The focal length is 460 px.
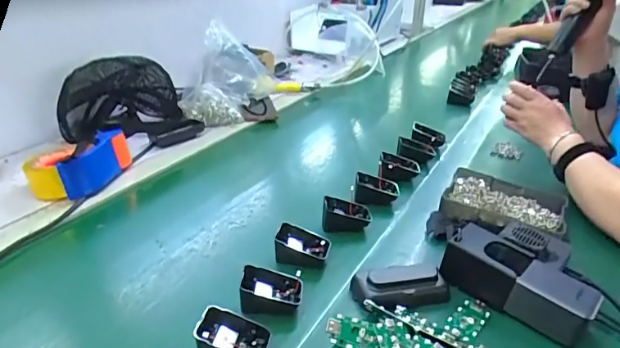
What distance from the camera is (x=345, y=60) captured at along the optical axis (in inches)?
59.44

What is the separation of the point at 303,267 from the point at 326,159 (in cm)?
46.6

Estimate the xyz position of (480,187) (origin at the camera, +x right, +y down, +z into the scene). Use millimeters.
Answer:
(265, 20, 712)

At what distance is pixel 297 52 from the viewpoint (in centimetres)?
163.2

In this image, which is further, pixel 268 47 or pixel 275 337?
pixel 268 47

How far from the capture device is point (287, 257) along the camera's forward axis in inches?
22.34

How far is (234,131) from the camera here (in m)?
1.006

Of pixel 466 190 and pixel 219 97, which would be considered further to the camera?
pixel 219 97

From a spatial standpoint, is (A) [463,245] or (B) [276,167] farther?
(B) [276,167]

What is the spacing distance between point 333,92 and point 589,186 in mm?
708

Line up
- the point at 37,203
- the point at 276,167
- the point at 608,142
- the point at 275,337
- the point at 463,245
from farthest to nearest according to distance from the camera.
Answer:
the point at 276,167
the point at 608,142
the point at 37,203
the point at 463,245
the point at 275,337

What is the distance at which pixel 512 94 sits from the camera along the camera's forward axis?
0.831m

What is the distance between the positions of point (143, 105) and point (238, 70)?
0.221 m

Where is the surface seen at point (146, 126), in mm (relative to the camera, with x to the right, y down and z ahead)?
(-357, -104, 994)

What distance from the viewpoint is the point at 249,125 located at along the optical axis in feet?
3.354

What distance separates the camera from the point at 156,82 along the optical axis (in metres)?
0.980

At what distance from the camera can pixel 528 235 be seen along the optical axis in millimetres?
562

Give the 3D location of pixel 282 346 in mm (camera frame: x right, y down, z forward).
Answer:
(-28, 176, 467)

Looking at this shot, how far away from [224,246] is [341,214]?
0.165m

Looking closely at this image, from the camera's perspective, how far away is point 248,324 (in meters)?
0.458

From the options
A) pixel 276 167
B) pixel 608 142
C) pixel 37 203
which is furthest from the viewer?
pixel 276 167

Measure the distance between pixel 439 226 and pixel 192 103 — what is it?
2.010 feet

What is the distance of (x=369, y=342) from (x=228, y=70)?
0.720 m
